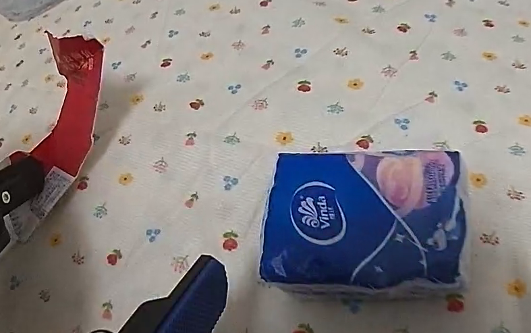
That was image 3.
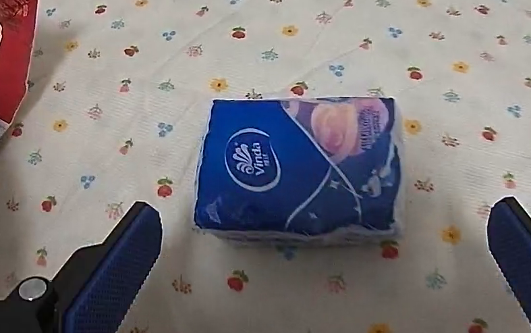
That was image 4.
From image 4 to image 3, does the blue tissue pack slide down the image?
yes

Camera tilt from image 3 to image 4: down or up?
down

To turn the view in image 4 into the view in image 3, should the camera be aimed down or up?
up

